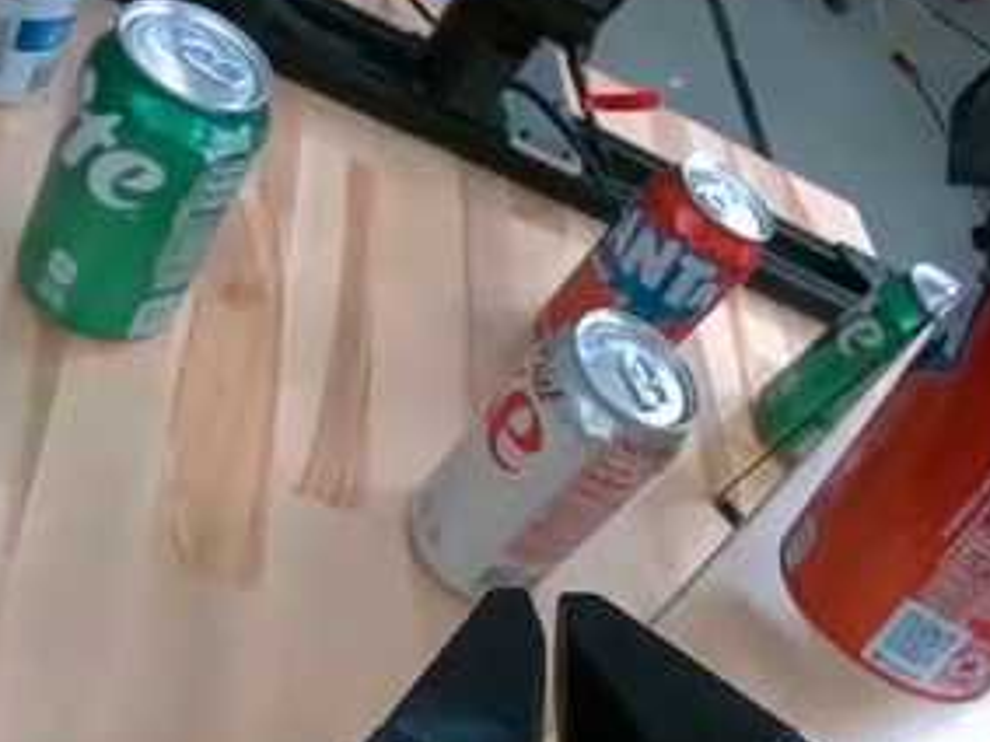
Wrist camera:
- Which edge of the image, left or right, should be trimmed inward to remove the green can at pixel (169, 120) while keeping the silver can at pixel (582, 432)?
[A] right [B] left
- B
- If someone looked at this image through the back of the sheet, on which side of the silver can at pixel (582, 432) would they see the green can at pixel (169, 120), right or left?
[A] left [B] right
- B
